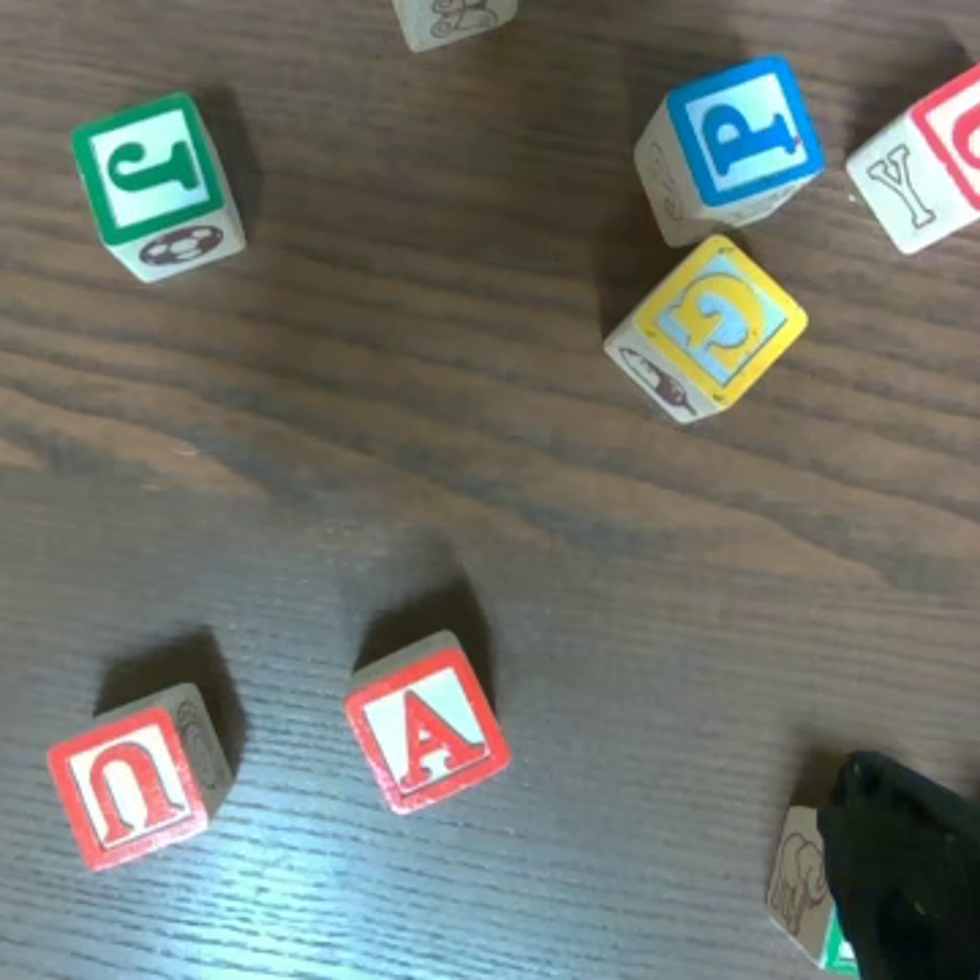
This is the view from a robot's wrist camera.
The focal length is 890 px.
Projected onto the approach axis, the distance from the fingertips to the block at (978,140) comes to 146 mm.
In the wrist camera image, the vertical offset of the wooden cube at (711,328) from the gripper's pointing line is 17 mm up.
To line the gripper up with the wooden cube at (711,328), it needs to move 75 mm right.
You point straight at the block at (978,140) after moving 137 mm right and 56 mm up.
